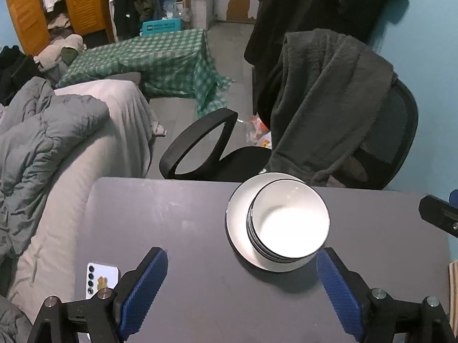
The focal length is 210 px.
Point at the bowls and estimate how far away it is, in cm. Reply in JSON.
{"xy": [289, 222], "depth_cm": 28.4}
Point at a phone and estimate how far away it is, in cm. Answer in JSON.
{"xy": [102, 277], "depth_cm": 29.8}
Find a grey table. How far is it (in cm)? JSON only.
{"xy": [180, 220], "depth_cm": 36.9}
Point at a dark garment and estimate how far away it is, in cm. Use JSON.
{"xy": [326, 95], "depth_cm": 46.1}
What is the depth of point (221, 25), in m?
2.103
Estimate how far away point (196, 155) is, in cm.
122.9
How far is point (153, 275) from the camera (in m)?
0.095
